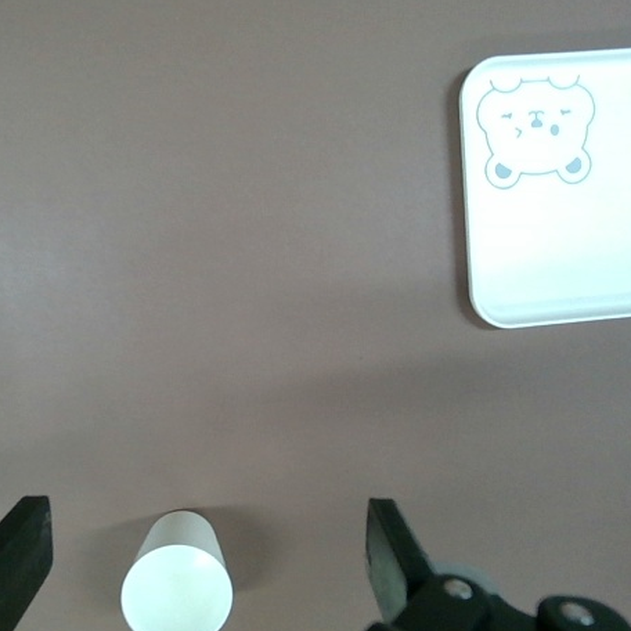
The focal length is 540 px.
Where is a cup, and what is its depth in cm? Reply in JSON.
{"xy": [179, 595], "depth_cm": 37.4}
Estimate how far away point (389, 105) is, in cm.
43.9
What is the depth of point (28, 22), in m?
0.417
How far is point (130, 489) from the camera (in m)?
0.451
